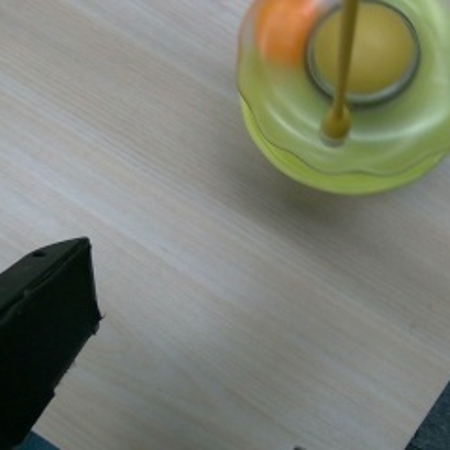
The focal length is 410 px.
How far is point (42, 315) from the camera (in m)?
0.072
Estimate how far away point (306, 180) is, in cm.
14.8
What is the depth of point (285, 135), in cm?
14.0
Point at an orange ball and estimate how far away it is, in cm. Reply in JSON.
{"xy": [280, 42], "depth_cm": 13.6}
